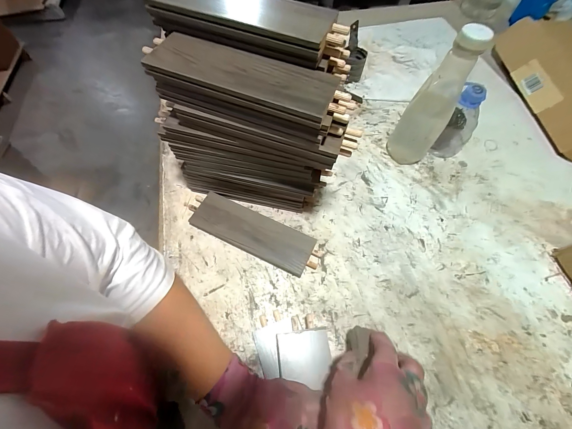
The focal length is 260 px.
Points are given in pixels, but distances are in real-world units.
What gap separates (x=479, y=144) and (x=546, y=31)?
323 mm

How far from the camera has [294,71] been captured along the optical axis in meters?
0.27

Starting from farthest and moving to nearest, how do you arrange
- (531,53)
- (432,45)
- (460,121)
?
(432,45) > (531,53) > (460,121)

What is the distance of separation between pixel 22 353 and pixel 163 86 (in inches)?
10.60

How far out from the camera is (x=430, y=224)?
17.64 inches

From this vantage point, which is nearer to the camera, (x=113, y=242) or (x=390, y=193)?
(x=113, y=242)

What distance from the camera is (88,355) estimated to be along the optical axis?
17.7 centimetres

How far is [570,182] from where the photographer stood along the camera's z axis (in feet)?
1.59

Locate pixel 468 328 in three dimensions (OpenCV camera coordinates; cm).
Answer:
(26.5, 16.5, 37.2)

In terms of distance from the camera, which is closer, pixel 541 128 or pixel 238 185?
pixel 238 185

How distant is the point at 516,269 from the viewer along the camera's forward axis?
1.358 feet

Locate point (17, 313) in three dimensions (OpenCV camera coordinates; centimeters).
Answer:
(-15.5, 5.7, 14.9)

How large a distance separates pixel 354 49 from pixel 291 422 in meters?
0.69

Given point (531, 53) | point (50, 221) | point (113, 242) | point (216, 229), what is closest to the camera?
point (50, 221)

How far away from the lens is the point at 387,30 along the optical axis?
728 millimetres

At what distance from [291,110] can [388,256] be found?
0.29 meters

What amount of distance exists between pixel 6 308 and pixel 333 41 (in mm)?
336

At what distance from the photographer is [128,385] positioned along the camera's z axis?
0.21m

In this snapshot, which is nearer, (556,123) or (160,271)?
(160,271)

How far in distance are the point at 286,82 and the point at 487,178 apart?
45.7cm

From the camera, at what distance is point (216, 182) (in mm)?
428

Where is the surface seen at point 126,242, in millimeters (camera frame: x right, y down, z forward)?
(-165, 29, 266)

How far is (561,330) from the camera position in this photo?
375mm
